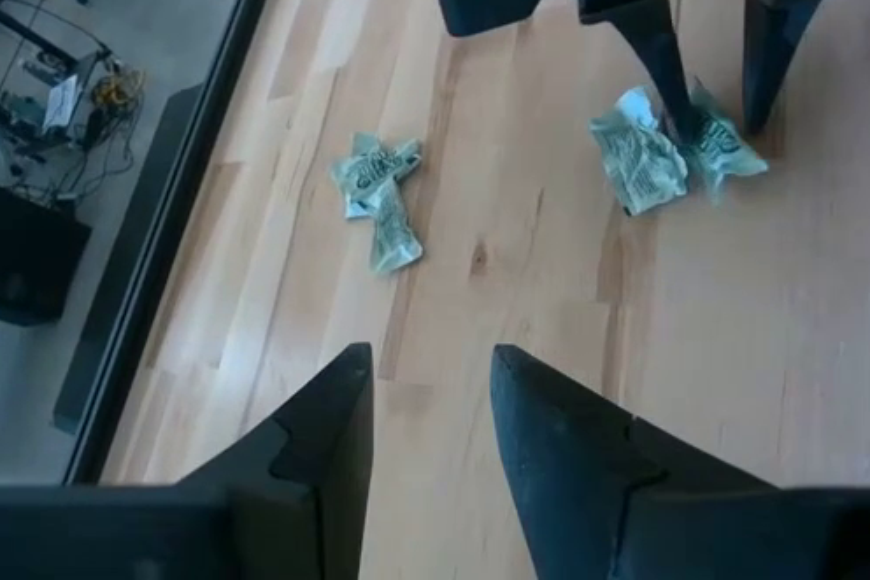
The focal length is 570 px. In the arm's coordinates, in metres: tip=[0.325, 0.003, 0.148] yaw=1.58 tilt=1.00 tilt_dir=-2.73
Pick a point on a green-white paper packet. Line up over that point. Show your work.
Green-white paper packet: at (644, 162)
Where the gripper would land: (610, 485)
Offset right in the image ≈ 0.044 m
Offset up in the image ≈ 0.130 m
Image right, in the arm's axes = (cos(yaw), sin(yaw)) = (cos(1.58), sin(1.58)) = (-0.009, 1.000)
Image up, in the arm's axes = (-sin(yaw), cos(yaw)) = (-1.000, -0.009)
Move = offset right × image right + offset up × image up = 0.044 × (-0.009, 1.000) + 0.130 × (-1.000, -0.009) = (-0.130, 0.043) m
New position = tip + move = (0.325, 0.003) + (-0.130, 0.043) = (0.195, 0.046) m
Distance to move = √((-0.130)² + 0.043²) = 0.137 m
Lined up before moving (within 0.02 m)? 0.137 ≥ 0.02, so no
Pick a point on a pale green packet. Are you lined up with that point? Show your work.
Pale green packet: at (721, 156)
Where the gripper would land: (610, 485)
Offset right in the image ≈ 0.072 m
Offset up in the image ≈ 0.116 m
Image right, in the arm's axes = (cos(yaw), sin(yaw)) = (cos(1.58), sin(1.58)) = (-0.009, 1.000)
Image up, in the arm's axes = (-sin(yaw), cos(yaw)) = (-1.000, -0.009)
Move = offset right × image right + offset up × image up = 0.072 × (-0.009, 1.000) + 0.116 × (-1.000, -0.009) = (-0.117, 0.071) m
New position = tip + move = (0.325, 0.003) + (-0.117, 0.071) = (0.208, 0.074) m
Distance to move = √((-0.117)² + 0.071²) = 0.137 m
Lined up (within 0.02 m)? 0.137 ≥ 0.02, so no
